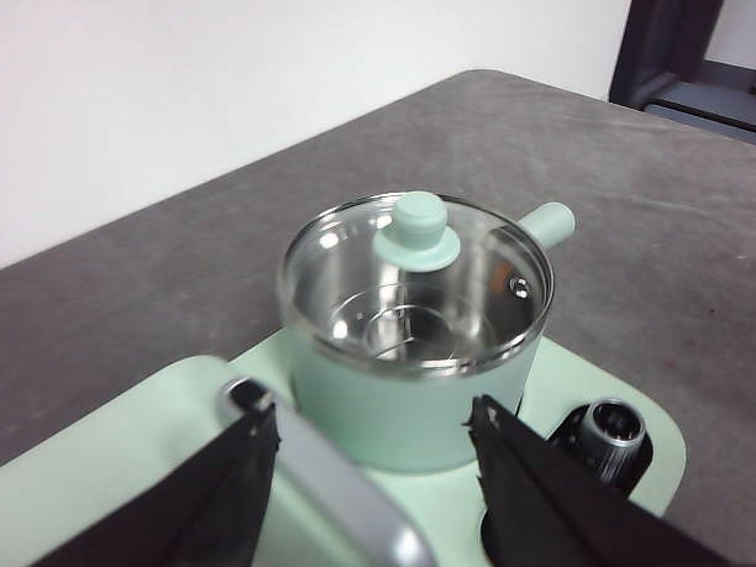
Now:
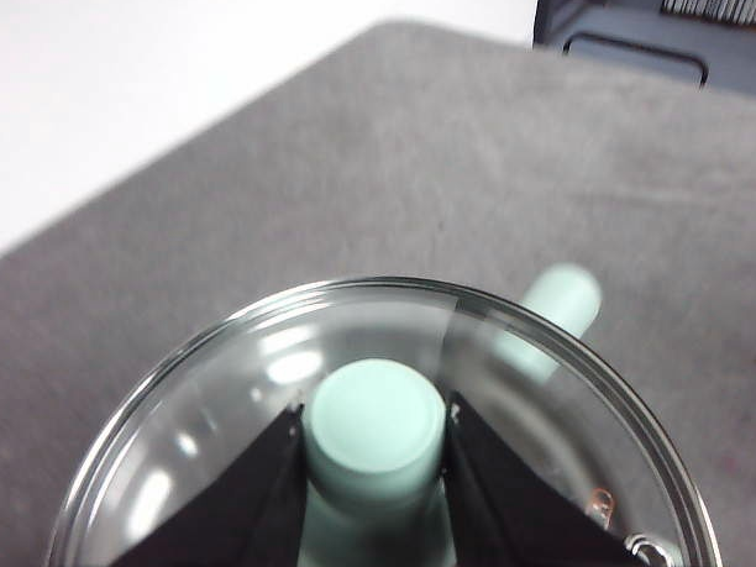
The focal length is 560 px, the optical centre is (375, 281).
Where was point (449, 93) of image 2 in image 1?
[514, 123]
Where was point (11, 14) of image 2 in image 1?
[222, 33]
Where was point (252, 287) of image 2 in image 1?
hidden
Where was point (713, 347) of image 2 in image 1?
[678, 300]
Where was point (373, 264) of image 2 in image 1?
hidden
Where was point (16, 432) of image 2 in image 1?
[194, 287]
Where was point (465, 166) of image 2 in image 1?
[516, 172]
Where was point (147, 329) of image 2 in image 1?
[278, 244]
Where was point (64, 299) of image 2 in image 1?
[225, 222]
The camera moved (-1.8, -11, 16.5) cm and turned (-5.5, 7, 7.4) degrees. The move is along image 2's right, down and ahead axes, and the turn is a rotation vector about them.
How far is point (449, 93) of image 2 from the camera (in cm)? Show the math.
Match in image 1: (514, 123)
Lens distortion: small
Corrected for the turn = (514, 123) rotated by (5.5, -7, -7.4) degrees = (422, 55)
Parallax in y = 55 - 93 = -38 px
Pixels from centre = 55 - 281 = -226 px
Depth = (focal length * move down - pixels from centre * move ahead) / parallax = (560 * (-11) - (-226) * 16.5) / (-38) = (-6160 - (-3729)) / (-38) = -2431 / (-38) = 64.0 cm
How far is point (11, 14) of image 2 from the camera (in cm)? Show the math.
Match in image 1: (222, 33)
Lens distortion: small
Corrected for the turn = (222, 33) rotated by (5.5, -7, -7.4) degrees = (98, -19)
Parallax in x = 98 - 11 = 87 px
Pixels from centre = 98 - 375 = -277 px
Depth = (focal length * move right - pixels from centre * move ahead) / parallax = (560 * (-1.8) - (-277) * 16.5) / 87 = (-1008 - (-4570.5)) / 87 = 3562.5 / 87 = 40.9 cm
